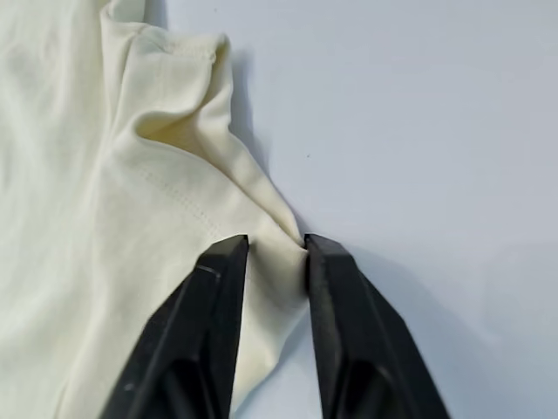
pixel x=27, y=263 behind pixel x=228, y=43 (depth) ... 0.031 metres
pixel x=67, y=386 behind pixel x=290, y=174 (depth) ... 0.026 metres
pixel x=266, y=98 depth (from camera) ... 0.101 metres
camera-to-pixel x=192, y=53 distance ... 0.110 metres
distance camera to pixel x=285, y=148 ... 0.097 metres
